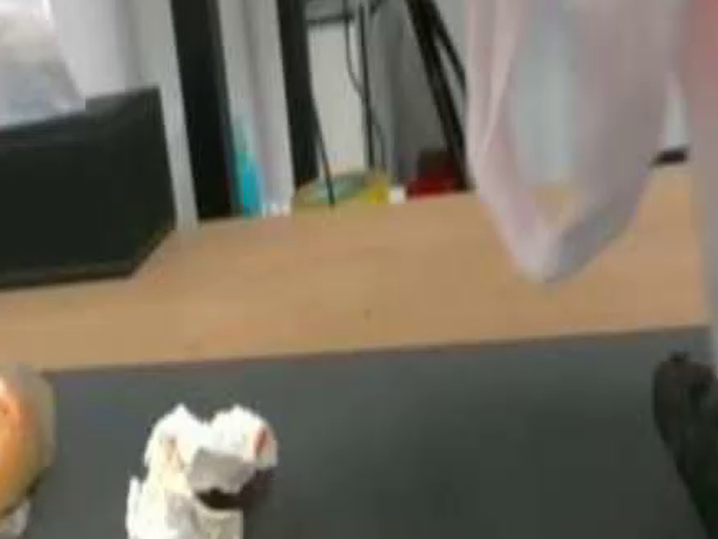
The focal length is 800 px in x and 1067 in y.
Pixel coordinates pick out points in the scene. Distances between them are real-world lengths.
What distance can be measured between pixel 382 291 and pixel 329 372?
0.309 ft

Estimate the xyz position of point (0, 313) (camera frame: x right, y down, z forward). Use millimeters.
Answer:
(-267, 23, 567)

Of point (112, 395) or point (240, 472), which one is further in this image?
point (112, 395)

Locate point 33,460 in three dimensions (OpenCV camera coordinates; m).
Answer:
(-0.147, 0.065, 0.341)

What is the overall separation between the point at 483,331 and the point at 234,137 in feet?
1.68

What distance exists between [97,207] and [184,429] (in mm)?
342

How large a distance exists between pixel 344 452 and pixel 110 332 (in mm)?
207

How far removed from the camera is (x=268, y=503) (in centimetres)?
32.1

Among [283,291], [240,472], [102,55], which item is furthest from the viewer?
[102,55]

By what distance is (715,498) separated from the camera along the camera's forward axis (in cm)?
11.2

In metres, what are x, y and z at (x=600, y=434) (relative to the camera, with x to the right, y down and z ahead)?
(0.101, 0.053, 0.352)

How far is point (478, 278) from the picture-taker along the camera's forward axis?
0.50 m

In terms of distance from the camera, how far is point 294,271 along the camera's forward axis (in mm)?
532

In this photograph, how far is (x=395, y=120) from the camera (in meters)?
2.82

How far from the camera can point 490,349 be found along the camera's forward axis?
0.42 metres

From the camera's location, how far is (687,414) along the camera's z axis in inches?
4.67

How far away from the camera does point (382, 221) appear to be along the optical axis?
23.47 inches

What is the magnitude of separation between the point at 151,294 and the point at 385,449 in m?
0.25

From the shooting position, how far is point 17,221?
0.63 metres

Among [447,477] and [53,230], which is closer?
[447,477]

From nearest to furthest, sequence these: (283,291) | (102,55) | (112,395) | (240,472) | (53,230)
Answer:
(240,472) → (112,395) → (283,291) → (53,230) → (102,55)

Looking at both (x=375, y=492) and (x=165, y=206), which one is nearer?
(x=375, y=492)

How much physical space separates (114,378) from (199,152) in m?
0.46
